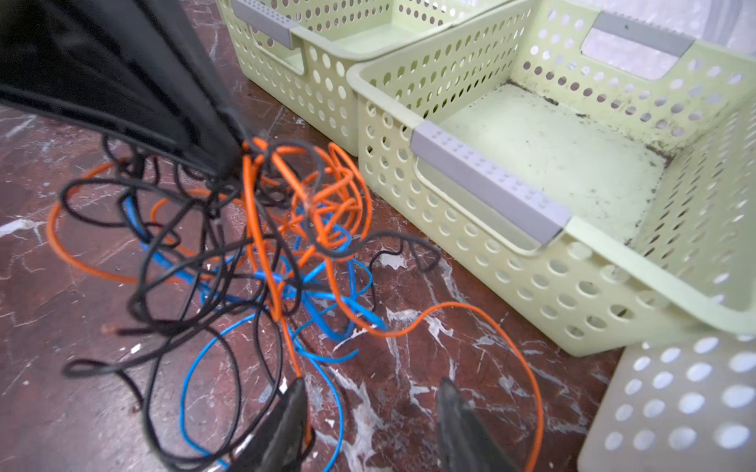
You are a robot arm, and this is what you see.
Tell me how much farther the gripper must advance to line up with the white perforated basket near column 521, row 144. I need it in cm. around 21.7 cm
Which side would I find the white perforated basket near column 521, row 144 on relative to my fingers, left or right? right
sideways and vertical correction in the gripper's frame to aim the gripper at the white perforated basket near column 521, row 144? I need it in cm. right by 15.1 cm, up by 4.7 cm
